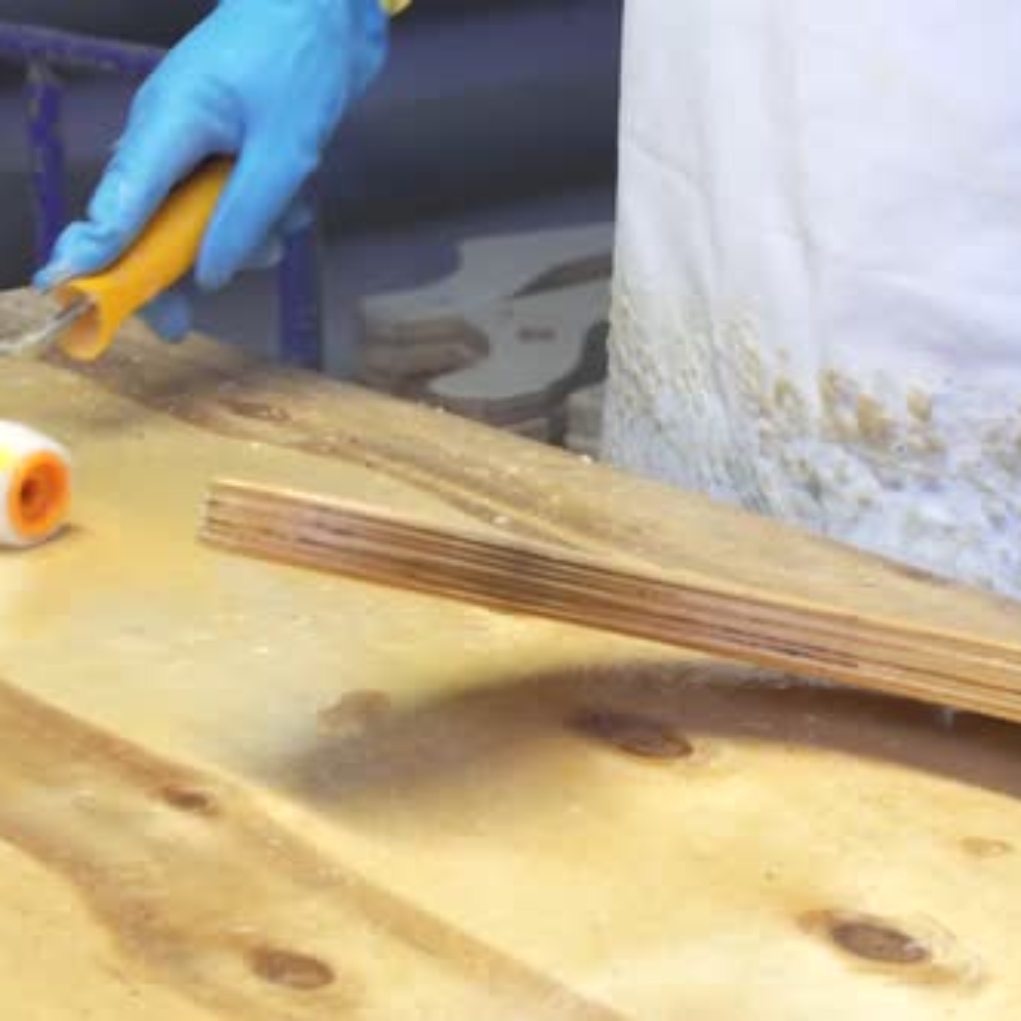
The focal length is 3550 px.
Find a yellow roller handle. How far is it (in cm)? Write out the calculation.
Location: (146, 262)
Edges: (66, 352), (232, 161)
Span in the image = √((232 − 66)² + (352 − 161)²) = 253 px
True span ≈ 12.6 cm
Distance = focal length × true span ÷ span in the image = 3550 × 12.6 ÷ 253 = 176.8 cm
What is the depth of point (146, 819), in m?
1.40
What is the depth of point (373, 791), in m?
1.42
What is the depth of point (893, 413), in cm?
167.9
